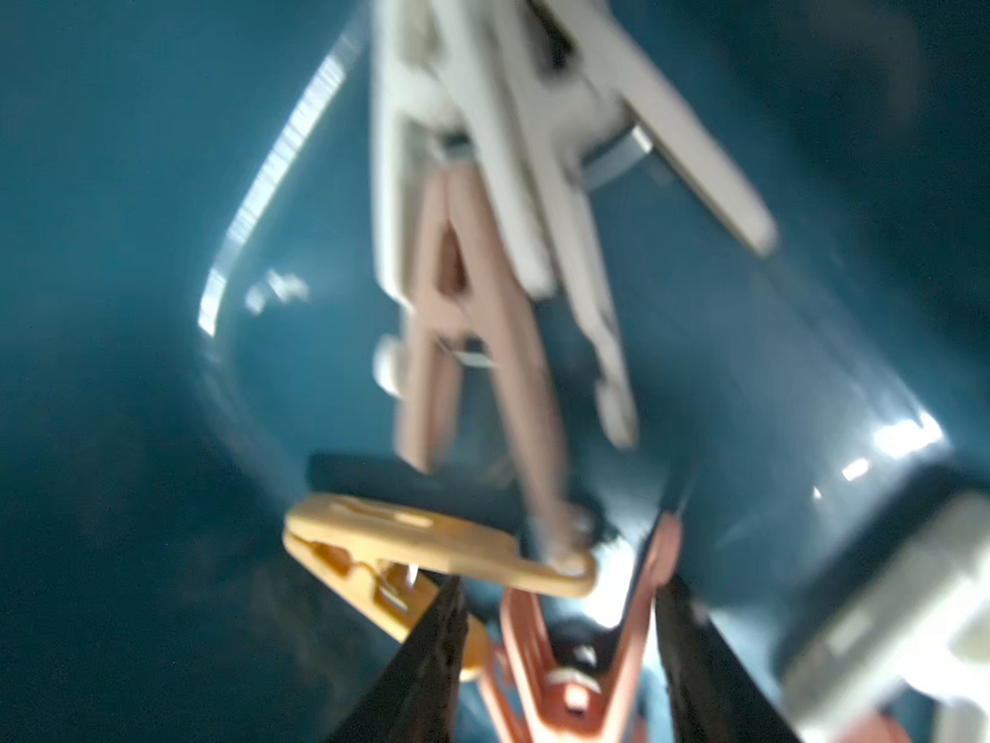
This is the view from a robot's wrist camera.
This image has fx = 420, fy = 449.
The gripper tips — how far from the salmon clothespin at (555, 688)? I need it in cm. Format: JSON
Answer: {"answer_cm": 1.8}
